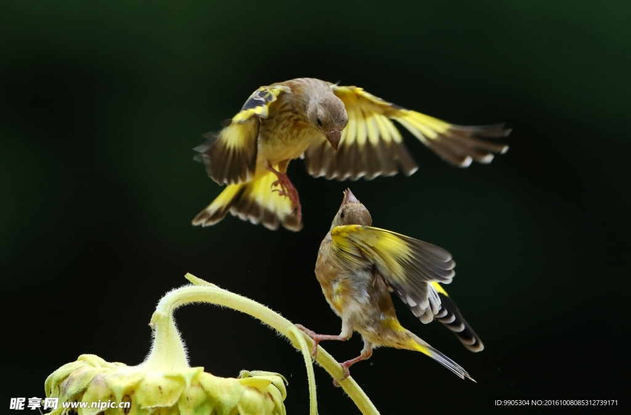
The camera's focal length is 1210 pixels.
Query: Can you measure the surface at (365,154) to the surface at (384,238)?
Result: My estimate is 16.0 centimeters.
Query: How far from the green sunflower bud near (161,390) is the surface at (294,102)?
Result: About 26.9 centimeters apart.
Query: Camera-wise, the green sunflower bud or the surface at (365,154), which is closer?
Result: It's the green sunflower bud.
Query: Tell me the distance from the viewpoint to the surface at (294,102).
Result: About 74.5 centimeters.
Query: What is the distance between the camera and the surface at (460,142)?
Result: Estimated at 72.2 centimeters.
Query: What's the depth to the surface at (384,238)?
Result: The depth is 60.1 centimeters.
